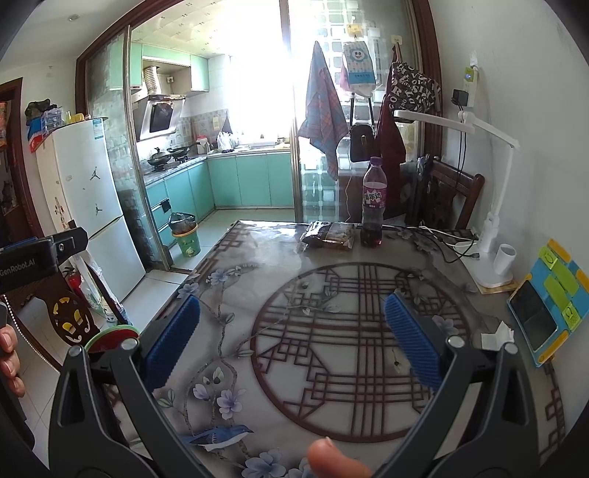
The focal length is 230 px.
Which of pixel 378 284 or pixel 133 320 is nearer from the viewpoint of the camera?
pixel 378 284

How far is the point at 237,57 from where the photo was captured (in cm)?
245.8

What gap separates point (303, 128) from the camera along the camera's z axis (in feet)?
3.46

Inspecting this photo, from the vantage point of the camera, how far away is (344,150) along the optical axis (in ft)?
3.54

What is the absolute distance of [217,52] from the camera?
7.712 ft

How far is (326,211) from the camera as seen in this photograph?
1.31 m

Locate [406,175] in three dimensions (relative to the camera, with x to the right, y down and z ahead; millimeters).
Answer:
(602, -295, 1077)

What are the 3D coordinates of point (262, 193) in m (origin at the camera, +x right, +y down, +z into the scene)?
(-0.392, -0.464, 2.837)

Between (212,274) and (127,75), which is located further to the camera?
(127,75)

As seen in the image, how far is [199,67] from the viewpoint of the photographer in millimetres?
2385

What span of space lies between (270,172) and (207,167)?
86.3 cm

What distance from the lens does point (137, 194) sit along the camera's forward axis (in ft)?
4.99

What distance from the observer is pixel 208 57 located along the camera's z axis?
241.5 cm

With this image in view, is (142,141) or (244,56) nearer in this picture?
(142,141)

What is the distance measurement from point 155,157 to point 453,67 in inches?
107.03

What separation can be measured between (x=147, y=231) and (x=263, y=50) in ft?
8.87

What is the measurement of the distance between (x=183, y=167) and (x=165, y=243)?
877mm
